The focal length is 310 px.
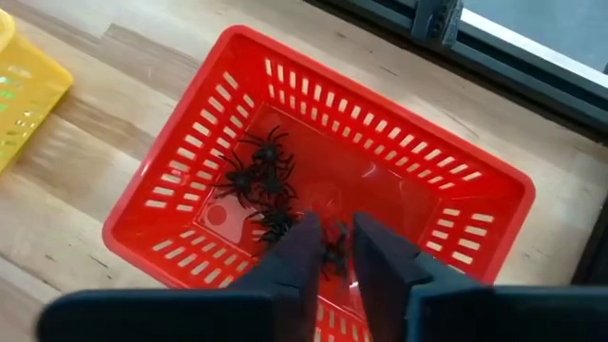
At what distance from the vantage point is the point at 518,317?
0.036m

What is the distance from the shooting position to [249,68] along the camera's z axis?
0.158m

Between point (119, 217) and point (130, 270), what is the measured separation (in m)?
0.073

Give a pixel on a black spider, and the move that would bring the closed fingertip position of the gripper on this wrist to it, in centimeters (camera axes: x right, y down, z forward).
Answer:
[334, 256], offset (0.3, 3.1, 7.2)

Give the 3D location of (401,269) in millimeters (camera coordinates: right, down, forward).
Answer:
(19, 21, 66)

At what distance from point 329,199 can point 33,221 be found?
18.3 centimetres

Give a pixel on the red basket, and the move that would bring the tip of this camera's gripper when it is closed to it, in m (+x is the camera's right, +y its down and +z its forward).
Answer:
[237,77], offset (-0.048, -0.067, 0.048)

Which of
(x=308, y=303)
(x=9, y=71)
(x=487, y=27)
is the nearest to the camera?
(x=308, y=303)

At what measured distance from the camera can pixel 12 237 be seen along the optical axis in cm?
18.8

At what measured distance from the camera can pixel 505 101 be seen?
0.195 metres

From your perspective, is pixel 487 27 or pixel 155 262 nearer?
pixel 155 262

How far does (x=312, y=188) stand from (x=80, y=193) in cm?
14.5

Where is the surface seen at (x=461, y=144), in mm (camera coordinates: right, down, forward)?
(66, -12, 135)

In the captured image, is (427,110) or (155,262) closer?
(155,262)

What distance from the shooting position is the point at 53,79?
179mm

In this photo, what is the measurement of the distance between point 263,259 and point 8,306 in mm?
213

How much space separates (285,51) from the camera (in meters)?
0.140

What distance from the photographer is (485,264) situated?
130 mm

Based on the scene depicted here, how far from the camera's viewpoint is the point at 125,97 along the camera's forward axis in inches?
7.76
